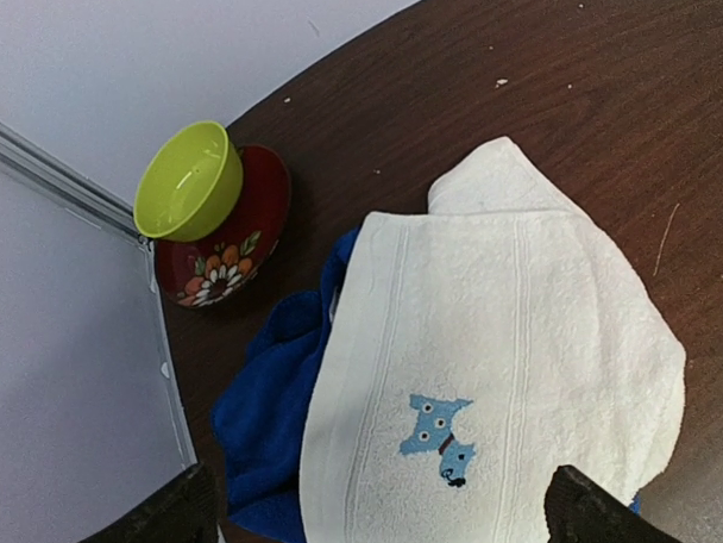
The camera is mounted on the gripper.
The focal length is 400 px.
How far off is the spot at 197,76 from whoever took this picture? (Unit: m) 0.357 m
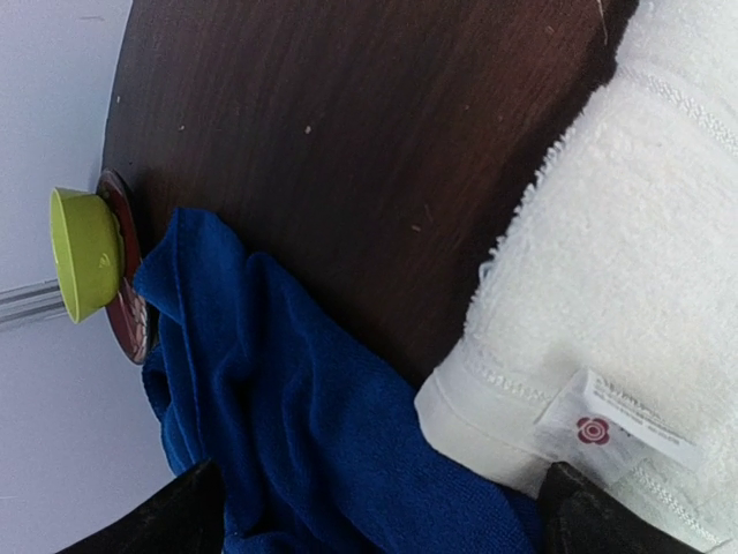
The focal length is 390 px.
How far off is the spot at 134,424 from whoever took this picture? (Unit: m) 0.317 m
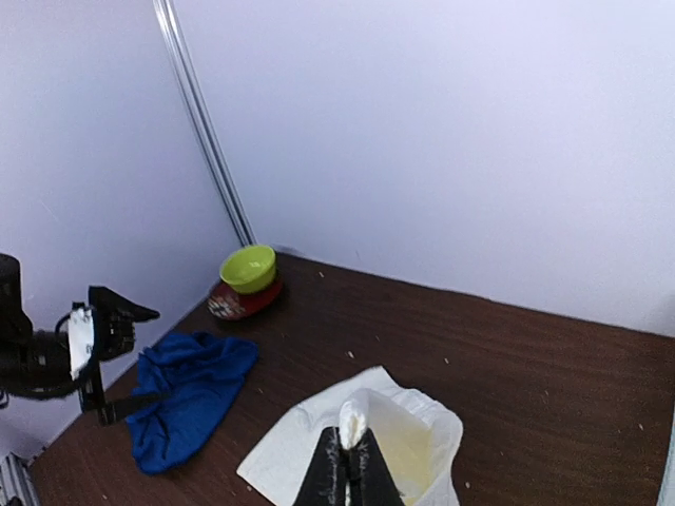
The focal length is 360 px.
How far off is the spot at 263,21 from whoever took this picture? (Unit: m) 0.467 m
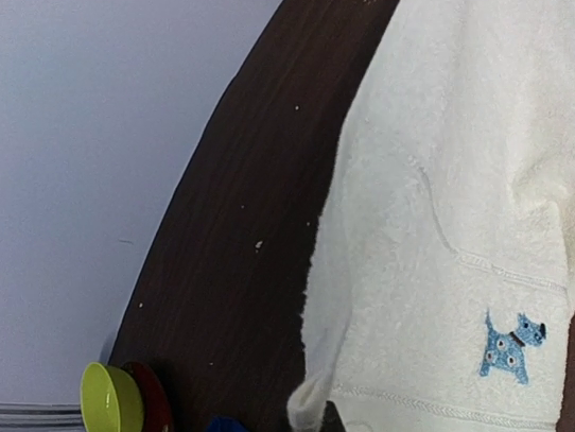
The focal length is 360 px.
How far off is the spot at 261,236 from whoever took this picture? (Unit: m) 0.324 m
